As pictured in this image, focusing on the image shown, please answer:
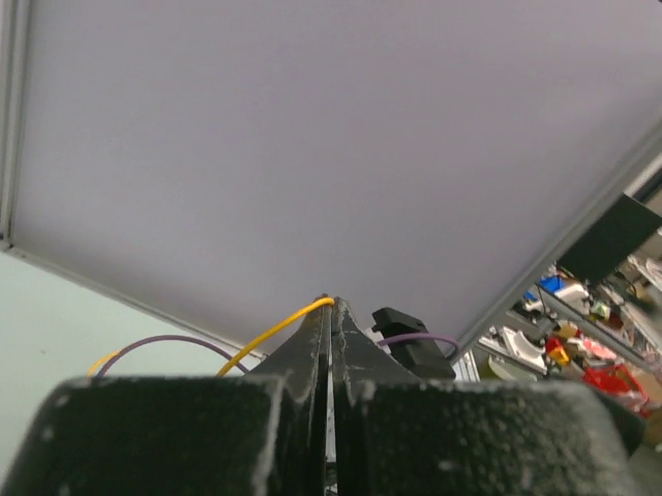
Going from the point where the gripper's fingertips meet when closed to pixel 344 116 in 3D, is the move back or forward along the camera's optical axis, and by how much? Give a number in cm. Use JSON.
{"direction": "forward", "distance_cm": 56.9}

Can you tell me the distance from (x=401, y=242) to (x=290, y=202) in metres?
0.243

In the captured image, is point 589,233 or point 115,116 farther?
point 589,233

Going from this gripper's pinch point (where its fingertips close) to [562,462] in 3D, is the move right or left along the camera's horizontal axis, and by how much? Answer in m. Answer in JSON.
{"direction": "right", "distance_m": 0.019}

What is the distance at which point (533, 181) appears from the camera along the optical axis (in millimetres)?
754

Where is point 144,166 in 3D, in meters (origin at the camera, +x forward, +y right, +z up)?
(0.798, -0.378, 0.168)

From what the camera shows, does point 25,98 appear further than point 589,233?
No

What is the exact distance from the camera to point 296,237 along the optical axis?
0.850 metres

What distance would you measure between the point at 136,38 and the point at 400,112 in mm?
471

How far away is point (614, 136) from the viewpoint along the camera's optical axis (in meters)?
0.707

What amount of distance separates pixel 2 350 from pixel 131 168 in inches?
15.33

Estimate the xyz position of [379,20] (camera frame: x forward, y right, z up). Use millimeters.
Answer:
(639, 71, 369)

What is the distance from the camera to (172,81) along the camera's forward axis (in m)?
0.712

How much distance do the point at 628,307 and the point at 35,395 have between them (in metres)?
4.775

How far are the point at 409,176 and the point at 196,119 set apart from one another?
1.345 feet

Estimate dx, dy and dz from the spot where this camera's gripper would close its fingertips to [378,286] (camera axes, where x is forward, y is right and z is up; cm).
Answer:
(74.8, 9.8, -6.1)

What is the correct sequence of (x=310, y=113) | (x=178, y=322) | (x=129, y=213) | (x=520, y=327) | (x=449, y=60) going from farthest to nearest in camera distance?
(x=520, y=327) → (x=178, y=322) → (x=129, y=213) → (x=310, y=113) → (x=449, y=60)

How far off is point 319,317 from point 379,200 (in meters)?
0.697

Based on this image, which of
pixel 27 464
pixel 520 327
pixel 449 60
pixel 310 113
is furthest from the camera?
pixel 520 327

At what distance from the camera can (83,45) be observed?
0.695 meters

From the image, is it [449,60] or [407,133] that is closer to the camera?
[449,60]

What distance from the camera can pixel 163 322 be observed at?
0.882 m

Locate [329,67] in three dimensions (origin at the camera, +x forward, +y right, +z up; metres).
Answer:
(0.680, -0.009, 0.310)

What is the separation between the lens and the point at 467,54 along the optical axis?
655 mm

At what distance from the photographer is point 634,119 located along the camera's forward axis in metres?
0.690

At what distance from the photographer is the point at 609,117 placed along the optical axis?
0.690 metres

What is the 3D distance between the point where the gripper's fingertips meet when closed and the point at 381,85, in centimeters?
62.2
